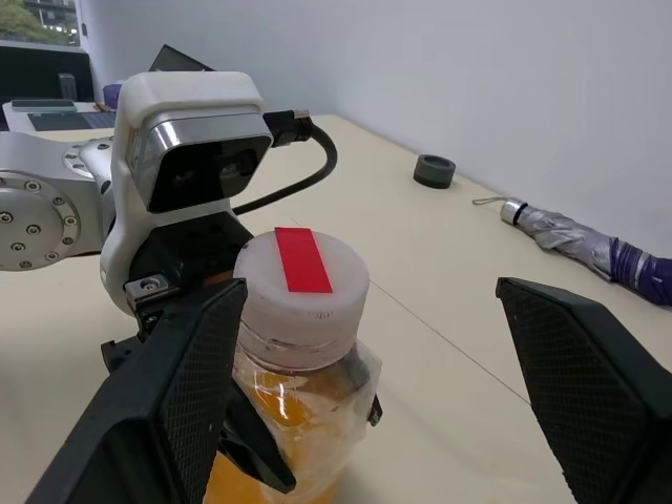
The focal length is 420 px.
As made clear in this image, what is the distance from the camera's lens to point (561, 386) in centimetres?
7.6

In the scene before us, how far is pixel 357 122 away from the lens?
879 millimetres

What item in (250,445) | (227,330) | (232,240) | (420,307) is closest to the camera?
(227,330)

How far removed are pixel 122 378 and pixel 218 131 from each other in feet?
0.305

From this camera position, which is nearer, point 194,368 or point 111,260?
point 194,368

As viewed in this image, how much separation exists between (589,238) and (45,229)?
1.859 feet

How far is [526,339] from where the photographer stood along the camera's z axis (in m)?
0.090

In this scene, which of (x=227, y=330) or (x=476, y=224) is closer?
(x=227, y=330)

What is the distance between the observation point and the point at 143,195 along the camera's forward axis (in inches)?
5.80

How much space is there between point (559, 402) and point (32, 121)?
3.440ft

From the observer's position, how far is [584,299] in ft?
0.252

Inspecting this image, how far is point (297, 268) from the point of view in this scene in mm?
134

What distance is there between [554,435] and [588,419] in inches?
0.49

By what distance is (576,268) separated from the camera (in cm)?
52.3

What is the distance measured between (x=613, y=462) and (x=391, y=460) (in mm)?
220

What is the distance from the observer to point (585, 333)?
70mm

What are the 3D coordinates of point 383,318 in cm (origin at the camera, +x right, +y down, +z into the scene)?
(5.1, 5.8, 37.6)

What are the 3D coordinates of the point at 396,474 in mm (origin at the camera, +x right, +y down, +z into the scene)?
(42, 134, 252)

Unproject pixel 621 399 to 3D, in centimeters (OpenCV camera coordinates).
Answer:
(4.4, 2.2, 6.2)

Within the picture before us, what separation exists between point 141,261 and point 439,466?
216 mm

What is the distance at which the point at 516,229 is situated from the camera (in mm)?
590

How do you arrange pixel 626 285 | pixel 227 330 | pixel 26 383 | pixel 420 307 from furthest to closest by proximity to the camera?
pixel 626 285, pixel 420 307, pixel 26 383, pixel 227 330

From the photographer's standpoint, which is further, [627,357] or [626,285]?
[626,285]
